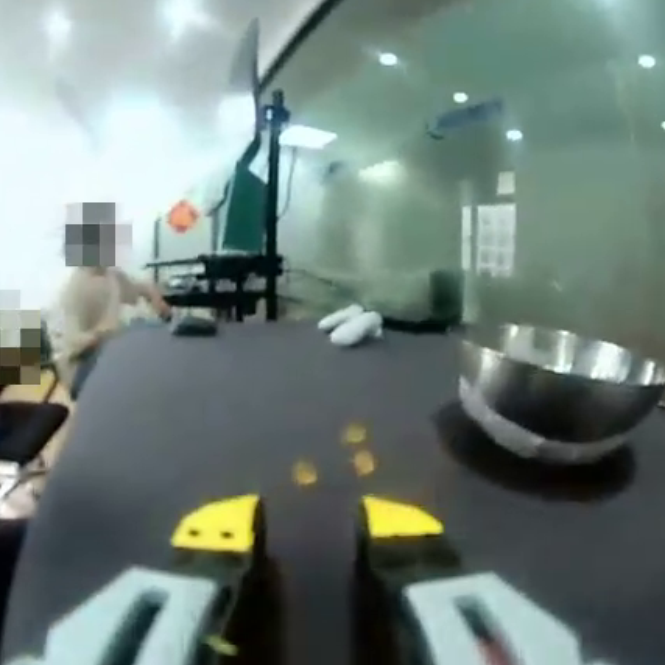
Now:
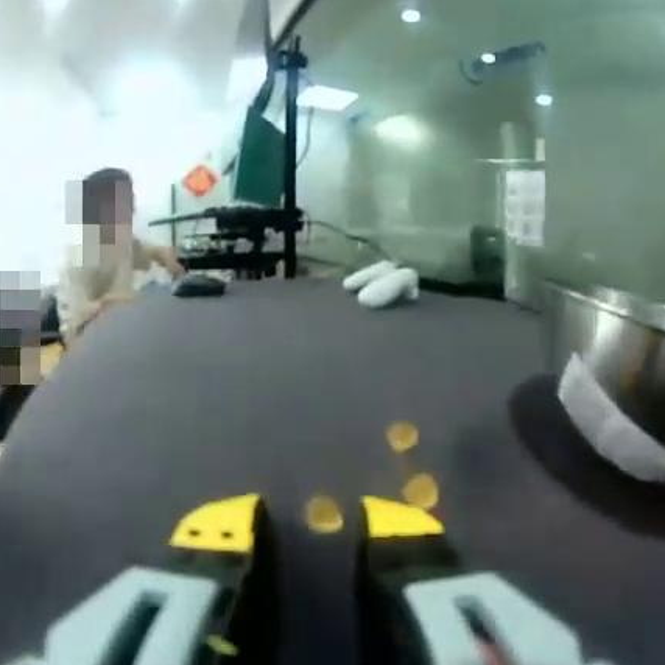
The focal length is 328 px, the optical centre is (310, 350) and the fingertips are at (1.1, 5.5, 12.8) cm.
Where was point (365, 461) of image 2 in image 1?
[331, 468]
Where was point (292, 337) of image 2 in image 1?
[276, 372]
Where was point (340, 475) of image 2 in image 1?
[312, 478]
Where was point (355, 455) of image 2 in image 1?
[324, 464]
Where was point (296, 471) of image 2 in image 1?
[277, 476]
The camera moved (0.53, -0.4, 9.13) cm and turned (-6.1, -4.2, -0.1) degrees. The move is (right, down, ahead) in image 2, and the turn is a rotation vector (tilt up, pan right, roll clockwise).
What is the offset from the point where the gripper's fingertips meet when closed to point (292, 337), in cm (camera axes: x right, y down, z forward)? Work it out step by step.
Same point in image 1: (276, 372)
Lens distortion: small
With the camera's turn undone = (276, 372) rotated by (6.1, 4.2, 0.1) degrees = (300, 337)
Shift in x = 300 - 292 = 8 px, too small to triangulate
Depth ≈ 33.5 cm
Right of the camera = (x - centre x) * depth / focal length = (292 - 310) * 33.5 / 328 = -1.8 cm
Down from the camera = (y - centre y) * depth / focal length = (337 - 350) * 33.5 / 328 = -1.3 cm
From the fingertips = (right, down, depth) - fingertips = (-1.8, -1.3, 33.5) - (1.1, 5.5, 12.8) = (-2.9, -6.8, 20.7) cm
Would closing now pinch that exact spot? no
